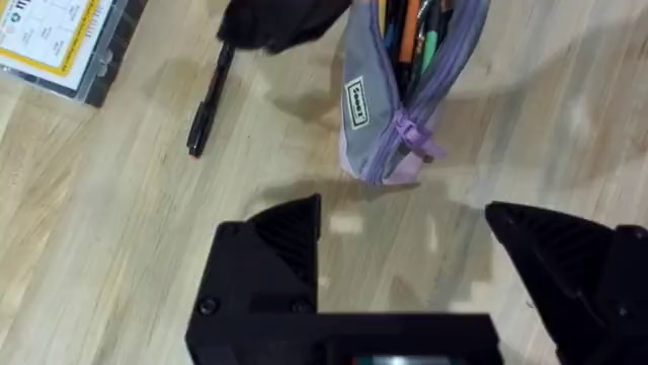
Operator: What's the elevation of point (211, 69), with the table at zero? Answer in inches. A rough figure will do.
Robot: 0 inches
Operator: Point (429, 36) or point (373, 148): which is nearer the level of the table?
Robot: Point (429, 36)
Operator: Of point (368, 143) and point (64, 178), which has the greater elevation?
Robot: Point (368, 143)
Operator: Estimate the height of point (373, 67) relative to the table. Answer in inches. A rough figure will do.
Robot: 3 inches
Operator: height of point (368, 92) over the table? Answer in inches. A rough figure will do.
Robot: 3 inches
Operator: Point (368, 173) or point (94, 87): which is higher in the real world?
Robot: Point (368, 173)
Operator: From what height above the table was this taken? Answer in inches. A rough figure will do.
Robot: 14 inches
